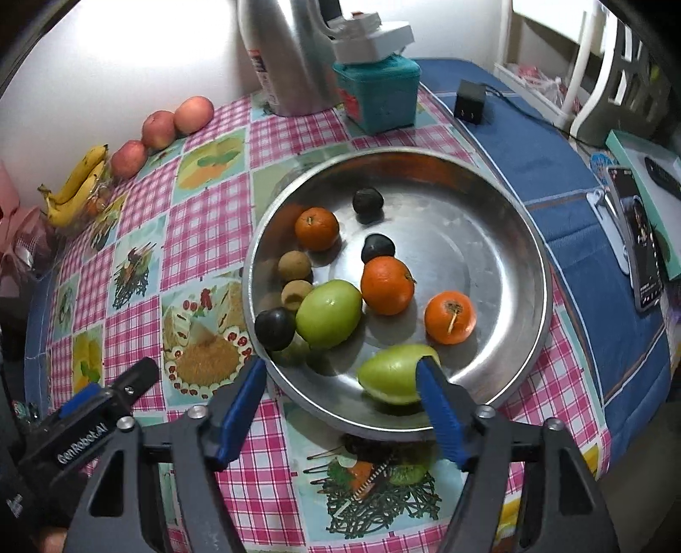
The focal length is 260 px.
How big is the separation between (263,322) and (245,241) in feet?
0.374

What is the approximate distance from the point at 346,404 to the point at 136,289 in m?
0.276

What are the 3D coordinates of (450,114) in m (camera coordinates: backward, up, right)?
(-0.280, 0.219, 0.146)

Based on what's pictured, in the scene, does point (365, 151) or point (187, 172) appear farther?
point (187, 172)

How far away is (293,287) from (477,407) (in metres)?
0.149

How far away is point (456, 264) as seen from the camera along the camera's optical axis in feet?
0.653

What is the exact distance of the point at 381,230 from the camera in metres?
0.222

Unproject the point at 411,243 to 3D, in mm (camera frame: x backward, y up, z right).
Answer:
(-213, 28, 60)

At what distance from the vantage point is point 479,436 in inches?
2.38

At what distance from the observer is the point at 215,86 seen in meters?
0.350

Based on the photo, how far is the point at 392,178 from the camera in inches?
8.98

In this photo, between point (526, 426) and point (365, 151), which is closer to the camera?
point (526, 426)

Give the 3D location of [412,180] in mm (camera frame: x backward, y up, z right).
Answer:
(-224, 89, 66)

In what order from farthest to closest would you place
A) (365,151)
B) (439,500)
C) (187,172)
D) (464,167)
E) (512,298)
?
(187,172), (365,151), (464,167), (512,298), (439,500)

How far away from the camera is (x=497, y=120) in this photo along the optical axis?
0.268 m

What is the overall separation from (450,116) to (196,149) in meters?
0.370

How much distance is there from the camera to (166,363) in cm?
20.3

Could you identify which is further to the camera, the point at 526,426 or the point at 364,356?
the point at 364,356

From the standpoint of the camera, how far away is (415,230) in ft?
0.714

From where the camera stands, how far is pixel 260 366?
103mm

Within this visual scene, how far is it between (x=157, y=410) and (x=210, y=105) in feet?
1.507

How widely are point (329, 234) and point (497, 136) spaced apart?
0.260m

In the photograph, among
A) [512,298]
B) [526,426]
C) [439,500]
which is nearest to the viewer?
[526,426]
